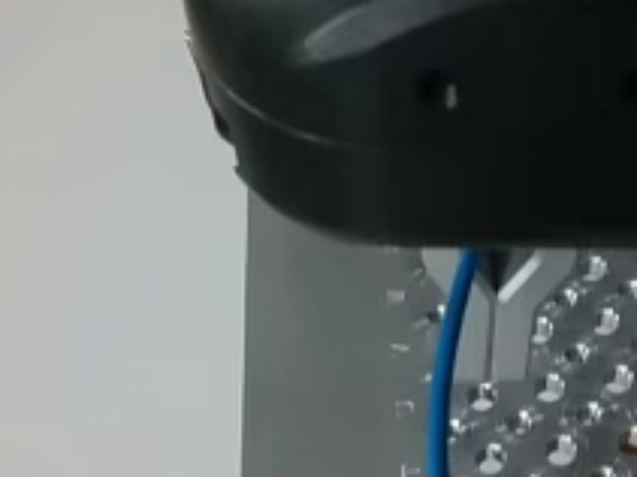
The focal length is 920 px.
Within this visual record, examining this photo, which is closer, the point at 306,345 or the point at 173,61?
the point at 306,345

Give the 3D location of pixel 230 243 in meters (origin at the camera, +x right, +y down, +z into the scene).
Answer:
(-0.031, 0.002, 0.337)

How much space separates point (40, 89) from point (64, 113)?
0.024m

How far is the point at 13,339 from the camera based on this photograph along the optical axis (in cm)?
32.9

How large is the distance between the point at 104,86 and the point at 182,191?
8.6 centimetres

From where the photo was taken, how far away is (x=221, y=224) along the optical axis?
34.5cm

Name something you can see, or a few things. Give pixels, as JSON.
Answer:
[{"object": "cable", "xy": [439, 436]}]

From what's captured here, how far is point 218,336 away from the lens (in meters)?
0.310

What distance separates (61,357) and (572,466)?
0.572 feet

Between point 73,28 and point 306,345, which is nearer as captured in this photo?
point 306,345

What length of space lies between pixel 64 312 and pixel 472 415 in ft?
0.502

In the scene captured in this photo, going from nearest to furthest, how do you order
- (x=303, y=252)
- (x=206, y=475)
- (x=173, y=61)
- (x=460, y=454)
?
(x=460, y=454) → (x=206, y=475) → (x=303, y=252) → (x=173, y=61)

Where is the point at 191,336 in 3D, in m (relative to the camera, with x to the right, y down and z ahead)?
(-0.042, 0.033, 0.313)

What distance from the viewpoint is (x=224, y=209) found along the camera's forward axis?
1.147 feet

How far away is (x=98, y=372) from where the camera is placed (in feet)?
1.024

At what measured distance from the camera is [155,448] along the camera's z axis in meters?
0.288

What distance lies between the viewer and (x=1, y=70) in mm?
442

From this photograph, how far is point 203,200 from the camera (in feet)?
1.167
